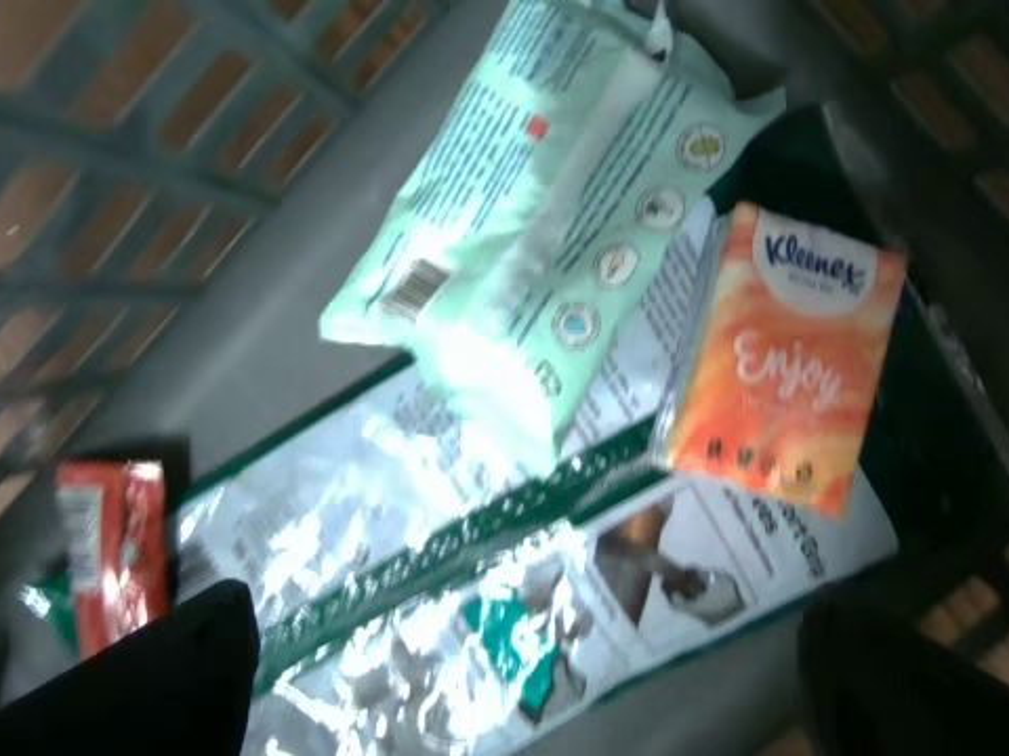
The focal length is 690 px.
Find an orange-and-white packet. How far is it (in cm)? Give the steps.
Location: (762, 418)
Edges: (745, 485), (817, 228)
Apparent span = sqrt((817 - 745)^2 + (485 - 228)^2) = 267 px
Real span: about 7.1 cm
Distance = focal length * real span / apparent span = 690 * 7.1 / 267 = 18.3 cm
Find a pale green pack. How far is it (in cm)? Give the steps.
Location: (589, 139)
Edges: (436, 140), (652, 278)
Apparent span = sqrt((652 - 436)^2 + (278 - 140)^2) = 256 px
Real span: about 7.1 cm
Distance = focal length * real span / apparent span = 690 * 7.1 / 256 = 19.1 cm
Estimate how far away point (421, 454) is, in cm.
21.5
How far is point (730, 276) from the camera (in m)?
0.18
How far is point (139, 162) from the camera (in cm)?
13.7
